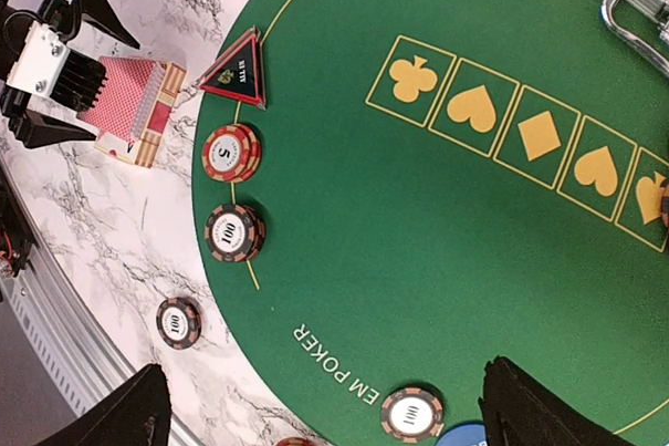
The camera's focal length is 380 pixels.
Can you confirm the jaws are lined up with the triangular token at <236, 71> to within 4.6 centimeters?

no

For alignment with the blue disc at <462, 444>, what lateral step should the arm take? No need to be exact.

right by 9 centimeters

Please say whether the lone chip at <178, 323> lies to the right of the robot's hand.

no

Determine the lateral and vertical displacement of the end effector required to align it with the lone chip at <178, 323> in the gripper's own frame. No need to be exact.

left by 11 centimeters, down by 11 centimeters

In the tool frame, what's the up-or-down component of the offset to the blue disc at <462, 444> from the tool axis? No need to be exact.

down by 14 centimeters

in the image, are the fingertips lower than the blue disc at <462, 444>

no

